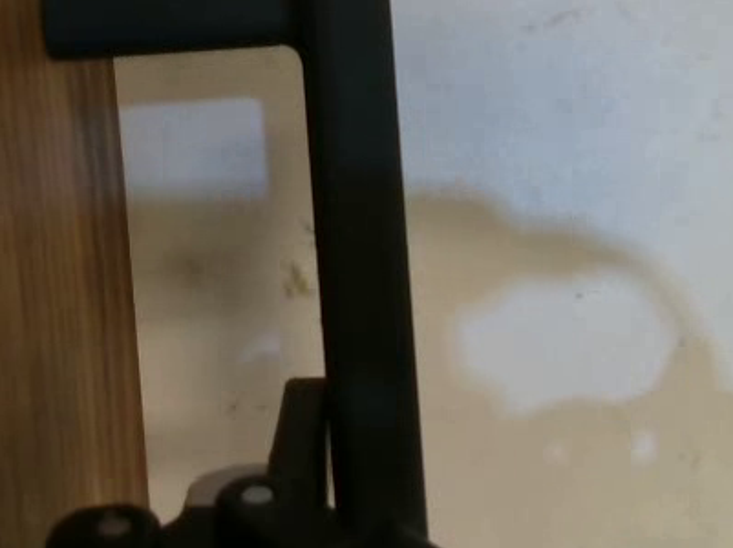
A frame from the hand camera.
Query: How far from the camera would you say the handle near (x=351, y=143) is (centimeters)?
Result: about 17.7 centimeters
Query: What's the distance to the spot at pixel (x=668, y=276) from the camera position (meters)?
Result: about 0.248 meters
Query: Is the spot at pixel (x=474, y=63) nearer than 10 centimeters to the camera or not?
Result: no
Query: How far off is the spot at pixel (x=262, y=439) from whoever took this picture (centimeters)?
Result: about 25.1 centimeters
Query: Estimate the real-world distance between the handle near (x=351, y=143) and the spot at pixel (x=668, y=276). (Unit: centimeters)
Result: about 10.2 centimeters
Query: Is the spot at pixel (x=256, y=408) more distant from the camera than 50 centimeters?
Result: no
